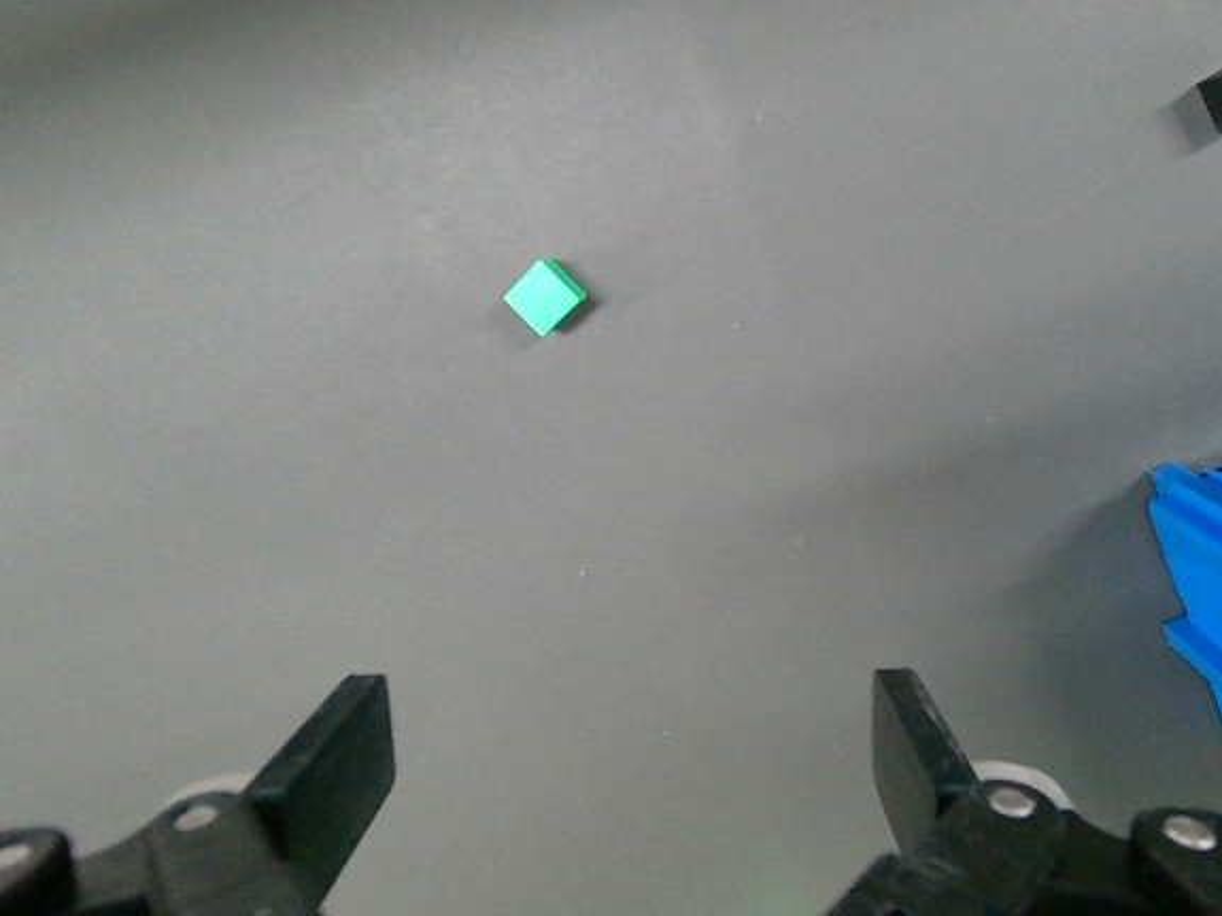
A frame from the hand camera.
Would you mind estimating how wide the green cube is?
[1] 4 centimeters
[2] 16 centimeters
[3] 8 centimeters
[1]
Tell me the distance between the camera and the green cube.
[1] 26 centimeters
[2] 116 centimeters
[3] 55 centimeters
[3]
